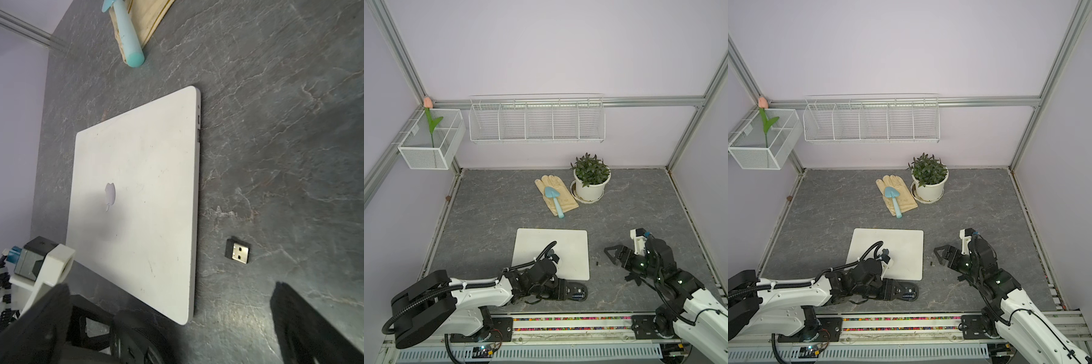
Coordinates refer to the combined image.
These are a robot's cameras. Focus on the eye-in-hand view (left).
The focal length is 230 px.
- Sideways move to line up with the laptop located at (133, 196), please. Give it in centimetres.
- Left 4.6 cm
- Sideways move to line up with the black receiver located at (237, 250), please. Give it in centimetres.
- Right 5.4 cm
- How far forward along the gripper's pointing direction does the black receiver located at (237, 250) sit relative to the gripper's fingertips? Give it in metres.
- About 0.076 m
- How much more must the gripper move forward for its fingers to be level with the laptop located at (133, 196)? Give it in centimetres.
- About 17.6 cm
